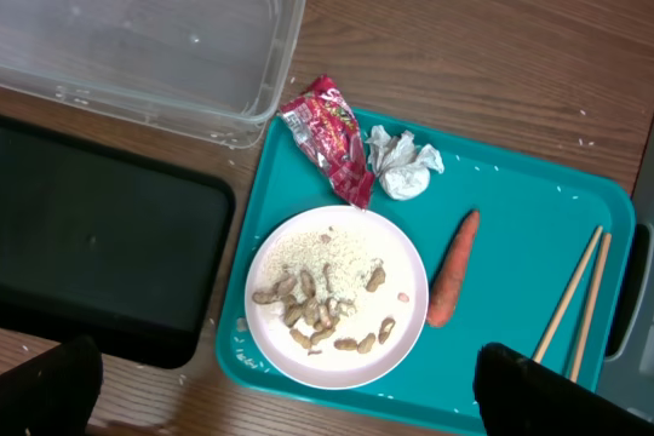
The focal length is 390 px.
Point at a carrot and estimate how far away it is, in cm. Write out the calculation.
Location: (446, 292)
Edges: (434, 326), (472, 210)
Size in the image = sqrt((472 - 434)^2 + (326 - 210)^2) = 122 px
Real size: about 12.8 cm
Distance = focal length * real size / size in the image = 390 * 12.8 / 122 = 40.9 cm
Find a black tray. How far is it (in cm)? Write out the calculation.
Location: (72, 225)
Edges: (40, 336), (95, 144)
Size in the image = sqrt((95 - 40)^2 + (336 - 144)^2) = 200 px
Real size: about 19.9 cm
Distance = focal length * real size / size in the image = 390 * 19.9 / 200 = 38.8 cm
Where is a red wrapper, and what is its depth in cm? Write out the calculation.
Location: (319, 119)
Edges: (303, 94), (370, 197)
Size in the image = sqrt((370 - 303)^2 + (197 - 94)^2) = 123 px
Real size: about 12.0 cm
Distance = focal length * real size / size in the image = 390 * 12.0 / 123 = 38.0 cm
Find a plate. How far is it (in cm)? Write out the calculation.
Location: (349, 376)
Edges: (245, 297), (428, 297)
Size in the image = 428 - 245 = 183 px
Real size: about 18.6 cm
Distance = focal length * real size / size in the image = 390 * 18.6 / 183 = 39.6 cm
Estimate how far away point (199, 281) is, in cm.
40.4
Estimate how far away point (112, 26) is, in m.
0.393
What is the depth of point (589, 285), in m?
0.434
